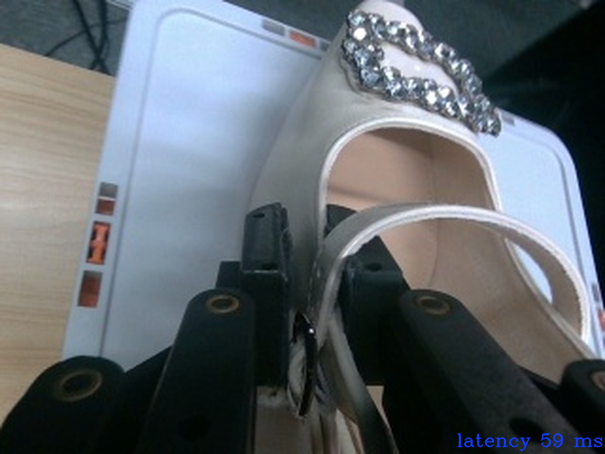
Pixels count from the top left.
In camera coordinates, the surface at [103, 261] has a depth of 11.3 centimeters.
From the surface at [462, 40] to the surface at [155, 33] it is 149.3 centimeters.
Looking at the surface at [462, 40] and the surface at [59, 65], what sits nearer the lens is the surface at [59, 65].
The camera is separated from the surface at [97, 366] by 5.9 centimeters.
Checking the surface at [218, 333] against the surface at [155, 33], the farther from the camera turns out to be the surface at [155, 33].
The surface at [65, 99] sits 28.1 centimeters from the camera.
